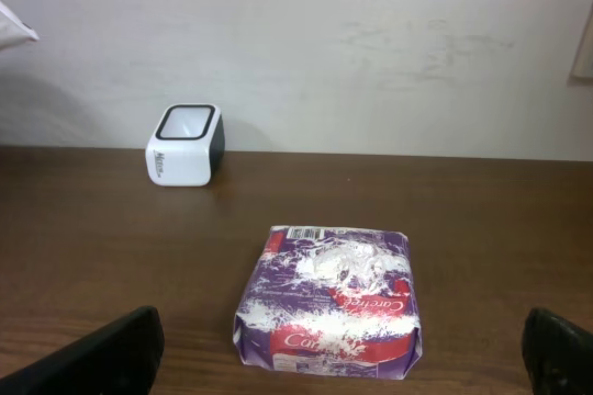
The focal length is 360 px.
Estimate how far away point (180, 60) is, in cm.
56.8
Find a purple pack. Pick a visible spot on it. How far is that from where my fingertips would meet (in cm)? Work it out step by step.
Where the fingertips would meet: pixel (336, 326), depth: about 9.5 cm
Purple pack: pixel (326, 323), depth: about 24.0 cm
Forward = object depth - fingertip depth = 24.0 - 9.5 = 14.5 cm
Right of the fingertips: about -0.7 cm
Down from the fingertips: about 5.1 cm
Total distance = sqrt(forward^2 + right^2 + down^2) = sqrt(14.5^2 + (-0.7)^2 + 5.1^2) = 15.4 cm
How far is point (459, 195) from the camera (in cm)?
50.9
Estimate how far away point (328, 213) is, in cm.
46.3
